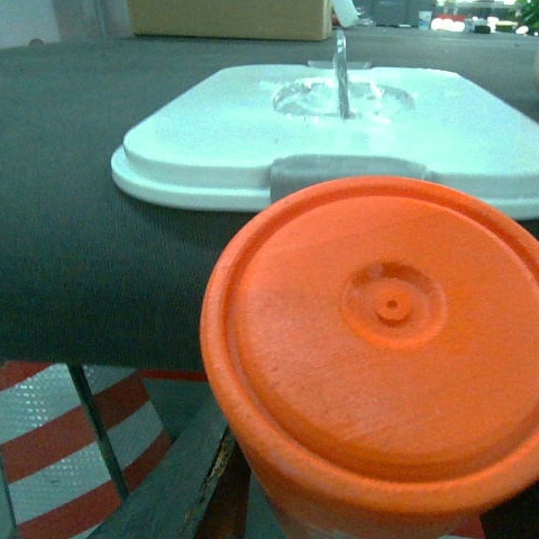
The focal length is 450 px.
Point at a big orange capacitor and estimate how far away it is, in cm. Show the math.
Pixel: (400, 348)
Edges: (313, 187), (481, 512)
Span in the image = sqrt((481 - 313)**2 + (512 - 187)**2) = 366 px
Real span ~ 4.9 cm
Depth = focal length * real span / span in the image = 450 * 4.9 / 366 = 6.0 cm
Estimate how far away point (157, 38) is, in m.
0.988
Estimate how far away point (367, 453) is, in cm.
5.5
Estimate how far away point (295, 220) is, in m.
0.066
